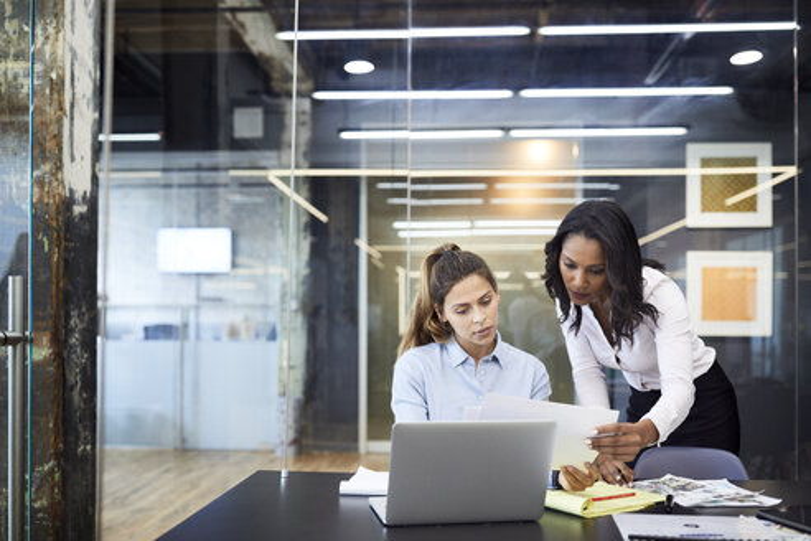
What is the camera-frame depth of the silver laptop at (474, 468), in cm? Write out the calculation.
Edges: (370, 500), (545, 495)
Actual size parallel to the image plane ≈ 31.3 cm
Size in pixels = √((545 - 370)² + (500 - 495)²) = 175 px
Focal length ≈ 840 px
Distance = focal length × actual size / size in pixels = 840 × 31.3 / 175 = 150.2 cm
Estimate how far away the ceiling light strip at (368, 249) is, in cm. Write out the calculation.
Edges: (355, 239), (381, 257)
Actual size parallel to the image plane ≈ 19.1 cm
Size in pixels = √((381 - 355)² + (257 - 239)²) = 32 px
Distance = focal length × actual size / size in pixels = 840 × 19.1 / 32 = 501.4 cm
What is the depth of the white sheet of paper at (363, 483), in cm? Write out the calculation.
Edges: (339, 483), (388, 484)
Actual size parallel to the image plane ≈ 10.4 cm
Size in pixels = √((388 - 339)² + (484 - 483)²) = 49 px
Distance = focal length × actual size / size in pixels = 840 × 10.4 / 49 = 178.3 cm
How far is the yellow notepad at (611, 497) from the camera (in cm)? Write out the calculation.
Edges: (548, 508), (653, 493)
Actual size parallel to the image plane ≈ 21.0 cm
Size in pixels = √((653 - 548)² + (508 - 493)²) = 106 px
Distance = focal length × actual size / size in pixels = 840 × 21.0 / 106 = 166.4 cm
